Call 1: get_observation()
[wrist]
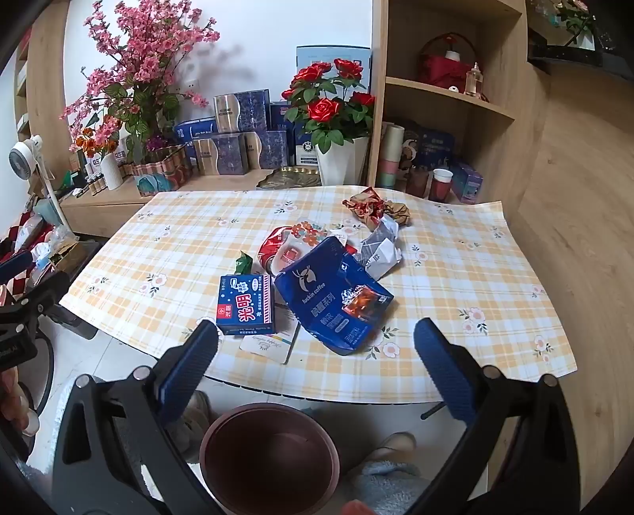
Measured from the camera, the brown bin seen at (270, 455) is 42.0 cm away.
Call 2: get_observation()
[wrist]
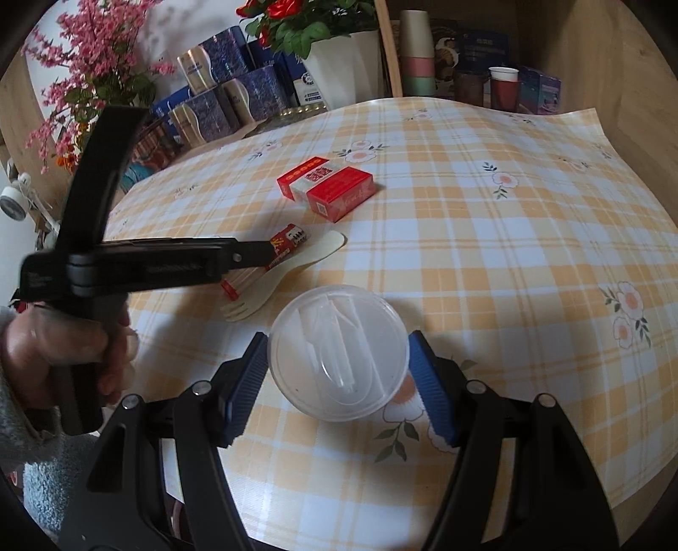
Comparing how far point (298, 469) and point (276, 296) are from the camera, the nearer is point (298, 469).
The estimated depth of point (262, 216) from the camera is 26.1 cm.
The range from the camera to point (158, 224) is 32.8 cm.
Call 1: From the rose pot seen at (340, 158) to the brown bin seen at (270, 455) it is 80.7 cm.
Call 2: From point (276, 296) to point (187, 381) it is 9.6 cm.
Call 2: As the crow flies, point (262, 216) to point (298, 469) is 23.1 cm.
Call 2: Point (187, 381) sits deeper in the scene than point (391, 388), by 5.3 cm.
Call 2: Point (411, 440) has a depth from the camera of 11.1 cm.
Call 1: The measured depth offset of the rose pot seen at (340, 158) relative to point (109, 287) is 26.3 cm.
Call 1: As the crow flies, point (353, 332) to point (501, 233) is 59.8 cm.
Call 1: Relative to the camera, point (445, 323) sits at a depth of 36.5 cm.
